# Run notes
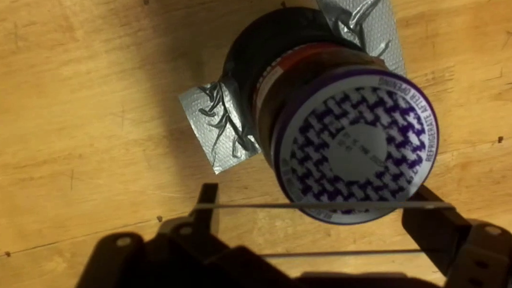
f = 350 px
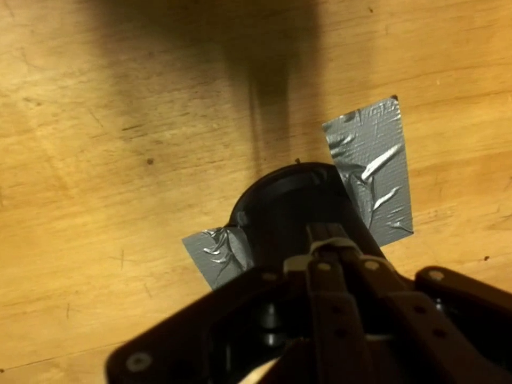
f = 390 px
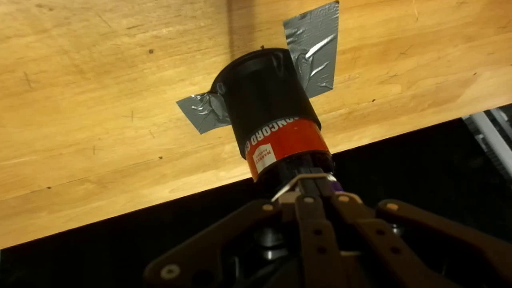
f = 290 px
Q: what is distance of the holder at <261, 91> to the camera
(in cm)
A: Around 25.1 centimetres.
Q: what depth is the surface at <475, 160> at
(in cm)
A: The camera is 81.4 centimetres from the surface at <475, 160>.
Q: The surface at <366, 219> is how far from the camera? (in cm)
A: I'd estimate 10.1 centimetres.
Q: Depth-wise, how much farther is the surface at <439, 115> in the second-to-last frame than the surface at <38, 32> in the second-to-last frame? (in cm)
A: 6.5 centimetres farther.
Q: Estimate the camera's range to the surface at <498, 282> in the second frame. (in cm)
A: Somewhere near 36.5 centimetres.
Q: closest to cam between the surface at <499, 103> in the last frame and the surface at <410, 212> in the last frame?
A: The surface at <410, 212> in the last frame, I think.
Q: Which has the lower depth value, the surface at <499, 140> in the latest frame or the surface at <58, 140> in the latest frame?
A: The surface at <58, 140> in the latest frame sits closer.
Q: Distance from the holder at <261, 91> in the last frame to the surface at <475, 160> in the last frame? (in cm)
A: approx 82.7 centimetres
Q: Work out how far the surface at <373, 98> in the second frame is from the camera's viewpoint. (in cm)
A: It's about 23.2 centimetres away.
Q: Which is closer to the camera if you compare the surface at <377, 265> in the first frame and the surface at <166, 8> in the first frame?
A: It looks like the surface at <166, 8> in the first frame is nearer.
